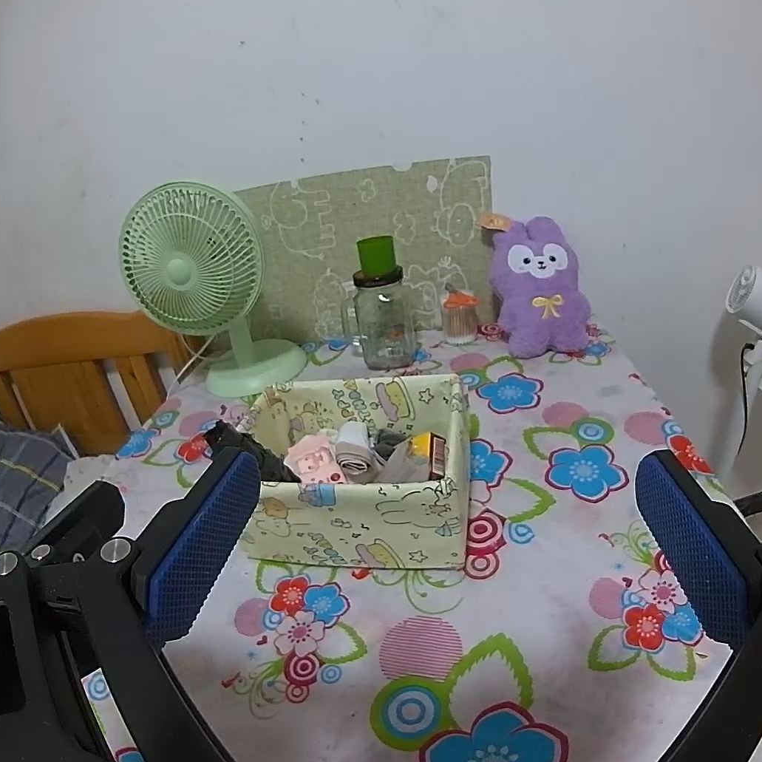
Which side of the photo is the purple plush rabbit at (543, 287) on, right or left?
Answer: right
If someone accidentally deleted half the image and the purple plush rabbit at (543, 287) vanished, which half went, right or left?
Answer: right
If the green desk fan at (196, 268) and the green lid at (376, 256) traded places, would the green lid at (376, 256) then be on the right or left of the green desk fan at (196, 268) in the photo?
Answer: left
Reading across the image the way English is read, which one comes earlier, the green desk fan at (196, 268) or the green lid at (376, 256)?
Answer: the green desk fan
